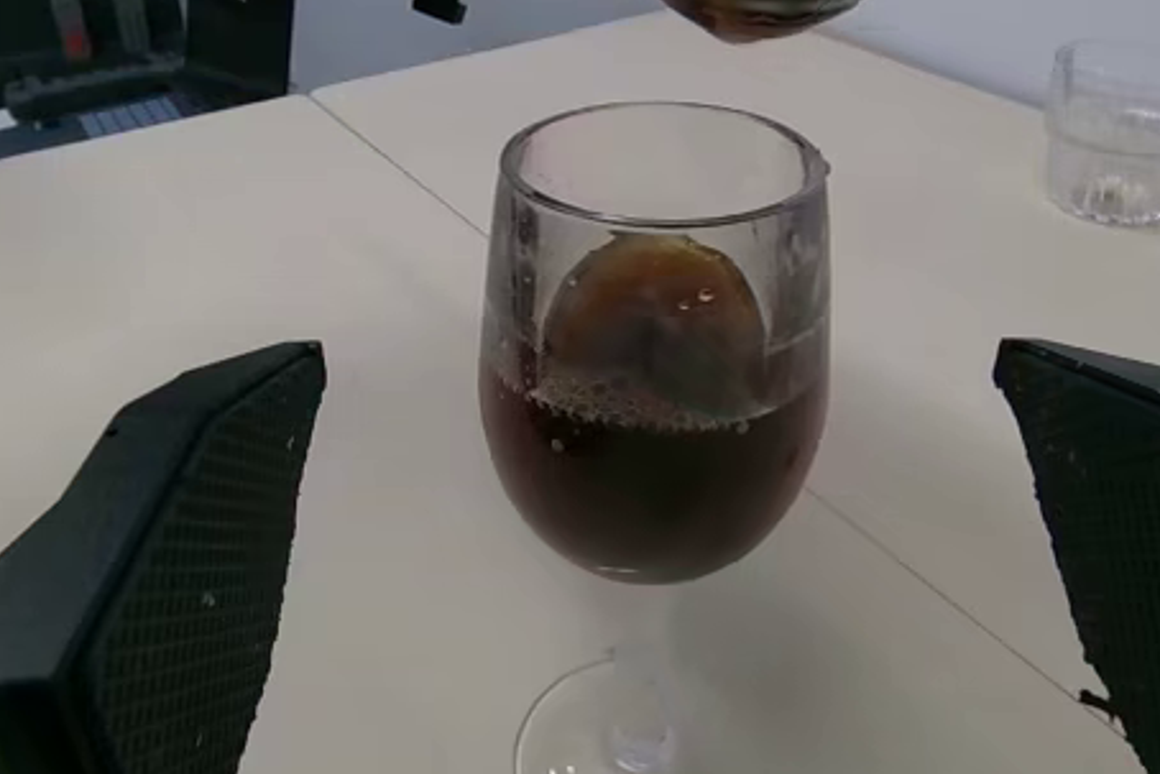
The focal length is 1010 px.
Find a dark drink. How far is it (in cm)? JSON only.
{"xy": [650, 468], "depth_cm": 18.6}
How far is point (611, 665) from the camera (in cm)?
30.3
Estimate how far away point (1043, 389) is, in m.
0.095
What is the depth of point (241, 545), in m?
0.079
